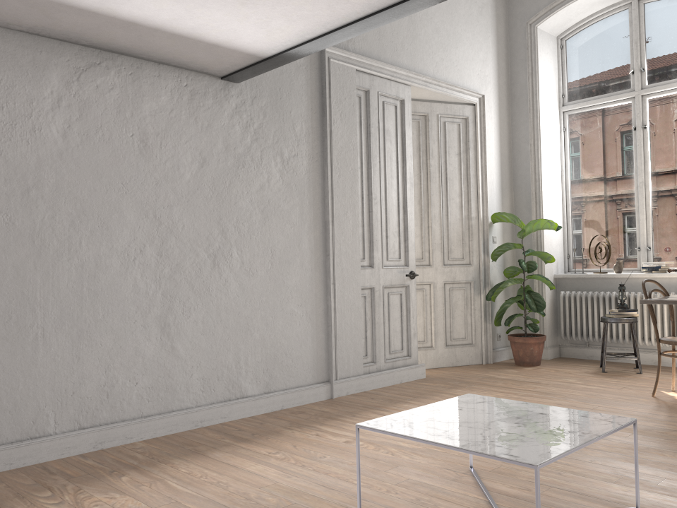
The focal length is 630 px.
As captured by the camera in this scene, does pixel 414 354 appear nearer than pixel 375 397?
No

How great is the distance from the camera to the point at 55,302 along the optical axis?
12.0 ft

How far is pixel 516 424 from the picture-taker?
2.62 metres

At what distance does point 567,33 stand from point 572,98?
761 mm

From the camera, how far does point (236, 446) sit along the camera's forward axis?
3.80 m

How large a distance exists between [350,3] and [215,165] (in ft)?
5.41

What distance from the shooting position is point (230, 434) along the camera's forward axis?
409 cm

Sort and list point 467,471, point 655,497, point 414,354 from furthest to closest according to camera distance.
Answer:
point 414,354, point 467,471, point 655,497

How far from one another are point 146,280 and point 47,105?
121 cm

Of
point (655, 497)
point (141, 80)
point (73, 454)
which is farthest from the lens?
point (141, 80)

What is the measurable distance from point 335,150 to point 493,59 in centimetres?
283

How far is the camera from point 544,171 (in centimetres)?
706

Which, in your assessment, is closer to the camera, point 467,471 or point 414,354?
point 467,471

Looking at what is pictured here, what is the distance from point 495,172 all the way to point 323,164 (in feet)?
8.67

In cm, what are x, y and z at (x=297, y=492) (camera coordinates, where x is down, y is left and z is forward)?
(114, 20, 299)

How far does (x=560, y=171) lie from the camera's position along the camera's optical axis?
734 cm

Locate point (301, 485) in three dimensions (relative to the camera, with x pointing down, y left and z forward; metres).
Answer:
(1.14, 0.18, 3.09)

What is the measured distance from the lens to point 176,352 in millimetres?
4206

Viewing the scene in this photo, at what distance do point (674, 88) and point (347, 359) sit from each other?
14.6 feet

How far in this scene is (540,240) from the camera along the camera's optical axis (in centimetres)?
703

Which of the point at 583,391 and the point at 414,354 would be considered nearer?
the point at 583,391

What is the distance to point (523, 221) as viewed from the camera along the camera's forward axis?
718cm

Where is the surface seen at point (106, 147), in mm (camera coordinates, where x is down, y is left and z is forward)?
(-667, 1449, 3918)
